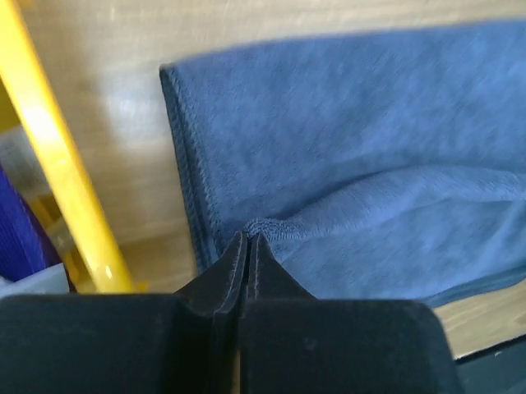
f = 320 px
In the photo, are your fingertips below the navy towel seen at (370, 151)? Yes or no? Yes.
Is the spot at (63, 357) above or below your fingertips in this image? The spot at (63, 357) appears below the fingertips in the image.
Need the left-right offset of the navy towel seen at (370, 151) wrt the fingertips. Maybe 7.5 centimeters to the right.
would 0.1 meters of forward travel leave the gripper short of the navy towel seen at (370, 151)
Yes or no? No.
